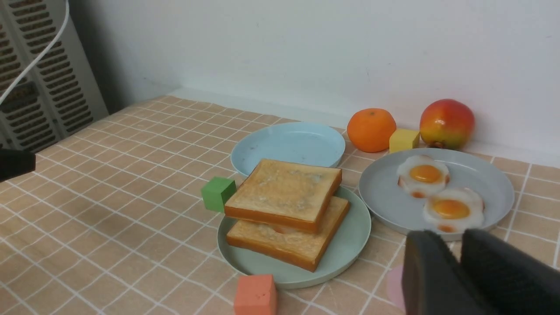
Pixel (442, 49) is 0.14 m above the table.
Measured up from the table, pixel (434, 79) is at 0.09 m.
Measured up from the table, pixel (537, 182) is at 0.00 m.
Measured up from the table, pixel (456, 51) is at 0.14 m.
